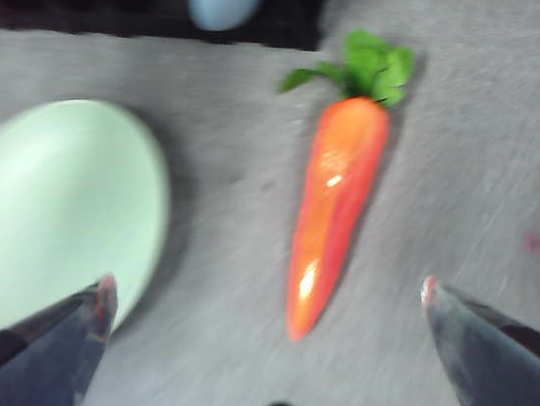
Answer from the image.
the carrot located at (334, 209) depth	0.248 m
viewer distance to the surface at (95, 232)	0.327 m
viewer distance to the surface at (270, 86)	0.320 m
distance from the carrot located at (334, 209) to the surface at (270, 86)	0.118 m
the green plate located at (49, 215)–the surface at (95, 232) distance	0.049 m
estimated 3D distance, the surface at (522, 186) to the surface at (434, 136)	0.056 m
